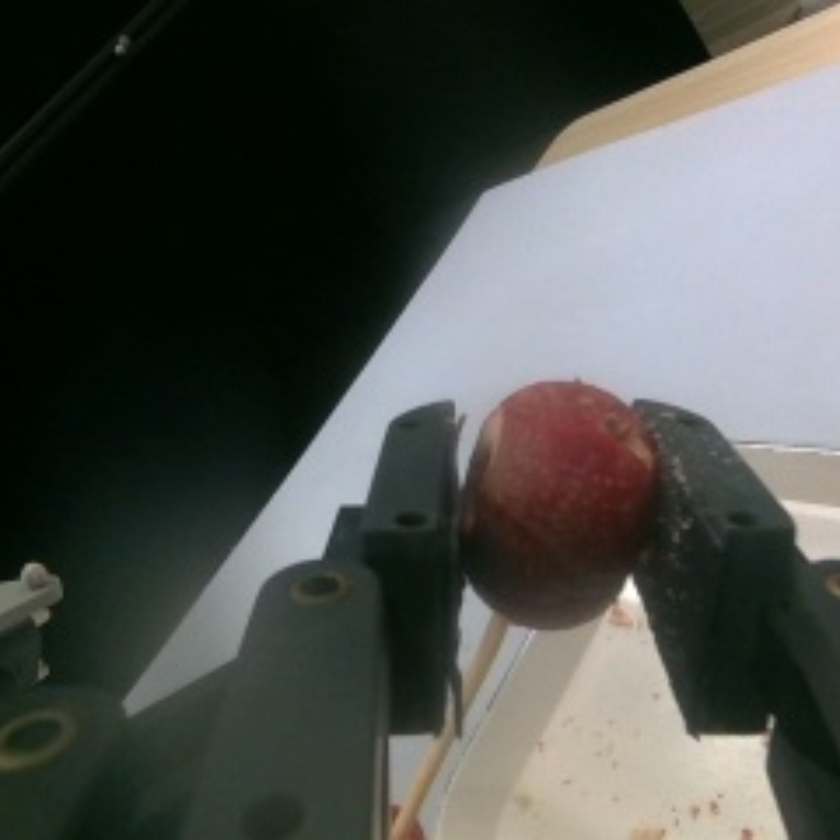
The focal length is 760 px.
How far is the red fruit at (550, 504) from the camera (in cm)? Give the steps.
True size ≈ 2.3 cm
Edges: (463, 492), (654, 519)
Size in pixels = √((654 − 463)² + (519 − 492)²) = 193 px
Depth = focal length × true size / size in pixels = 760 × 2.3 / 193 = 9.1 cm
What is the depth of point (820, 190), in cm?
30.1
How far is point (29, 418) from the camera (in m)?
1.014
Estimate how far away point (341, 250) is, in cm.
120.0
